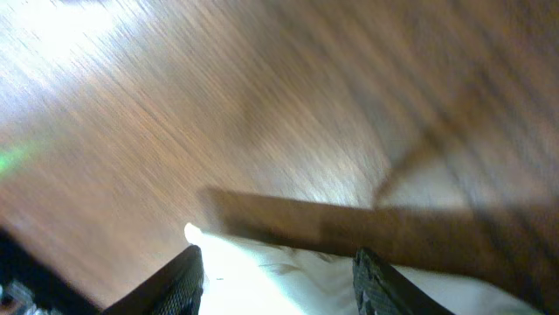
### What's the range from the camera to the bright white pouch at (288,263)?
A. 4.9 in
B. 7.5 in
A

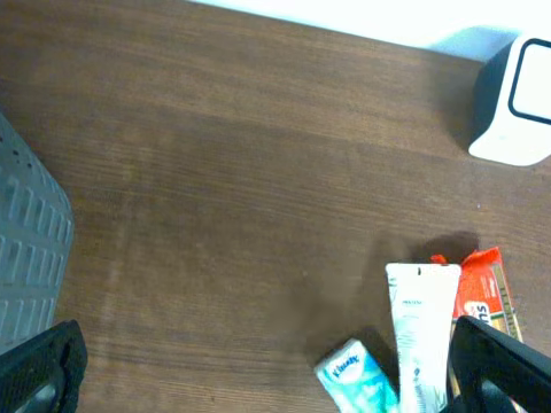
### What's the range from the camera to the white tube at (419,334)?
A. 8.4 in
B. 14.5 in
B

